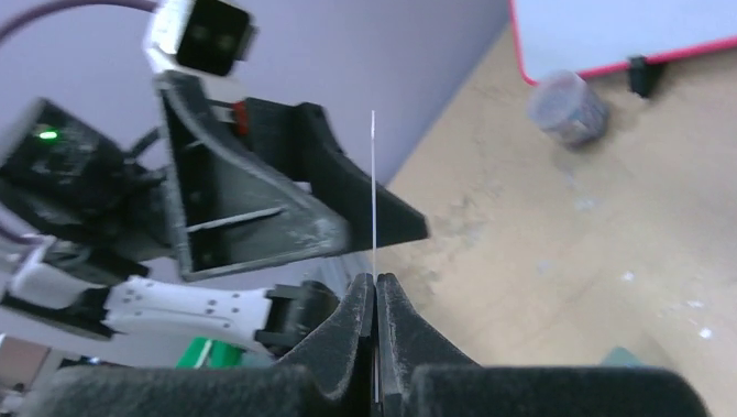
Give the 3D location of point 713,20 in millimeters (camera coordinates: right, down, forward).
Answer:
(261, -142, 359)

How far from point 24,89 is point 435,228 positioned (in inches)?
21.38

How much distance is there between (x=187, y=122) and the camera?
22.0 cm

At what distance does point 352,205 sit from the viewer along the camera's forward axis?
278 millimetres

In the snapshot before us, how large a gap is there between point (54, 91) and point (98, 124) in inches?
2.39

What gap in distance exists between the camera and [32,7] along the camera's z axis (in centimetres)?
57.0

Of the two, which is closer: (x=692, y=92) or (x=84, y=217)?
(x=84, y=217)

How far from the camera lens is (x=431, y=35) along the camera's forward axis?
702 mm

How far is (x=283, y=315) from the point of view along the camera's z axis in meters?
0.503

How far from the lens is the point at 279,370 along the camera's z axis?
0.034 m

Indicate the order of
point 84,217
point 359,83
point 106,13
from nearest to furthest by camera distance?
point 84,217 → point 106,13 → point 359,83

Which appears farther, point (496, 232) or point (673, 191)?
point (496, 232)

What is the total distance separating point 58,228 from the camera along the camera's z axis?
0.309m

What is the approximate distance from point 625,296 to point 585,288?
0.036 meters

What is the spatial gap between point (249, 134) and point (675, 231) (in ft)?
1.036

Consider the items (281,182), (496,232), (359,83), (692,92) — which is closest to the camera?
(281,182)

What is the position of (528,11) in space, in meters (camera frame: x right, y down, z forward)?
(0.171, -0.210, 0.515)

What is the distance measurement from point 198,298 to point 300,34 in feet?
1.227

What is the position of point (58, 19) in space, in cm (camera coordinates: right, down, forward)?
(-36.9, -22.5, 58.5)

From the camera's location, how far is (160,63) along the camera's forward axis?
0.891 ft

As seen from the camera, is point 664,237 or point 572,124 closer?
point 664,237

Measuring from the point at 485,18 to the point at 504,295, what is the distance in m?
0.441

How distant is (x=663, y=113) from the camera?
1.331 feet
